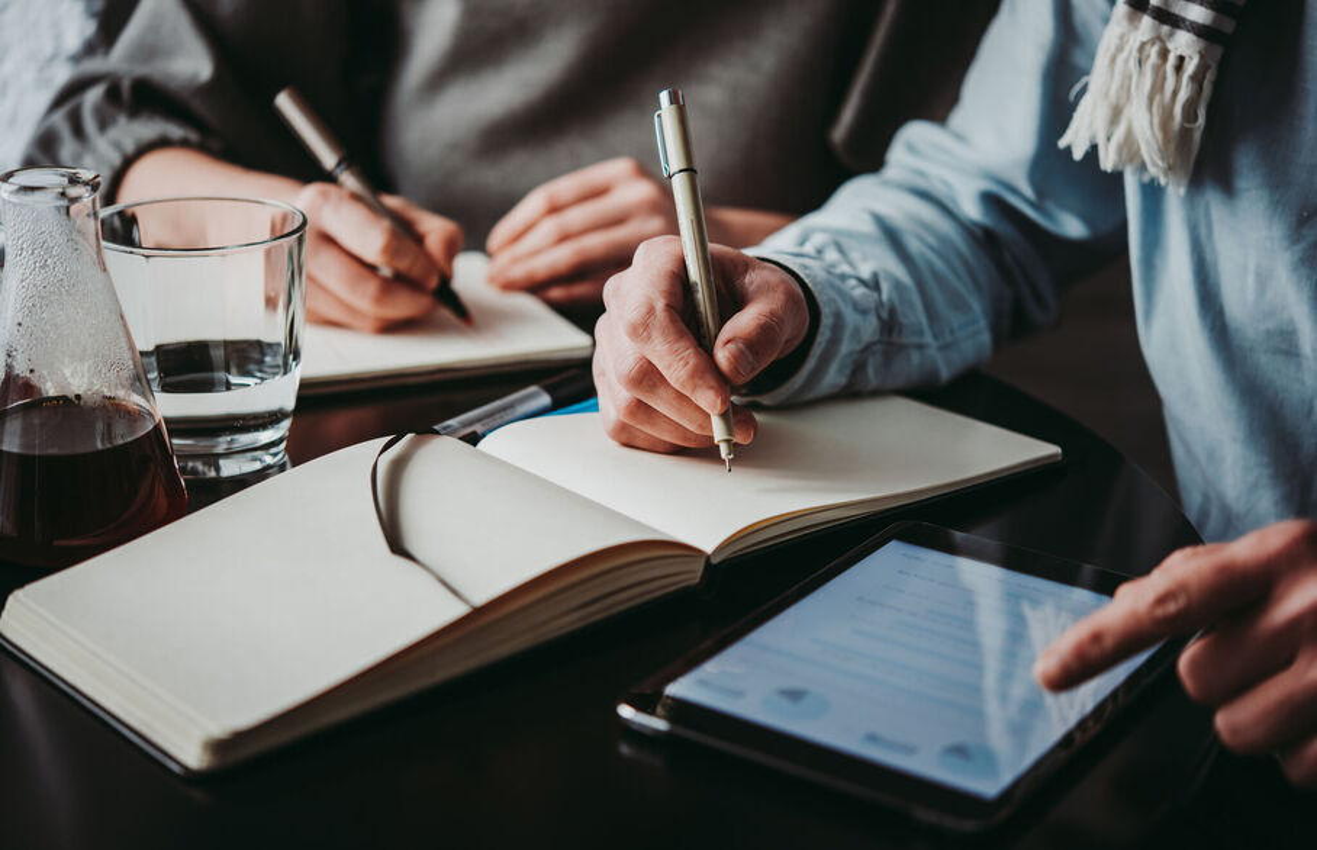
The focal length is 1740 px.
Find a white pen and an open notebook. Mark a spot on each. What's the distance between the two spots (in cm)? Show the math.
White pen: pixel (692, 240), depth: about 59.6 cm
Open notebook: pixel (446, 341), depth: about 72.5 cm
Gap across the image: about 10.4 cm
Depth gap = 72.5 - 59.6 = 12.9 cm
Total distance = sqrt(gap across the image^2 + depth gap^2) = sqrt(10.4^2 + 12.9^2) = 16.6 cm
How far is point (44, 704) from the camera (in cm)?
47.1
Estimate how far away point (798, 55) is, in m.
0.97
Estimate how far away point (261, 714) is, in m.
0.45
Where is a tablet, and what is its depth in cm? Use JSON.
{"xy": [905, 675], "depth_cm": 47.2}
